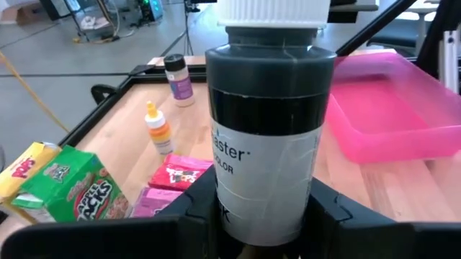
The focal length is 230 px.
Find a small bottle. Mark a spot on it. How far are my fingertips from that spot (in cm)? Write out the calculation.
Where the fingertips would meet: at (254, 172), depth ~ 11.0 cm
Small bottle: at (176, 71), depth ~ 48.8 cm
Forward = object depth - fingertip depth = 48.8 - 11.0 = 37.8 cm
Right of the fingertips ~ -12.7 cm
Down from the fingertips ~ -14.6 cm
Total distance = sqrt(forward**2 + right**2 + down**2) = sqrt(37.8**2 + (-12.7)**2 + (-14.6)**2) = 42.5 cm
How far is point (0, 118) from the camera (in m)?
2.359
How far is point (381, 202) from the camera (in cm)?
30.6
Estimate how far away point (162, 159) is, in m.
0.417
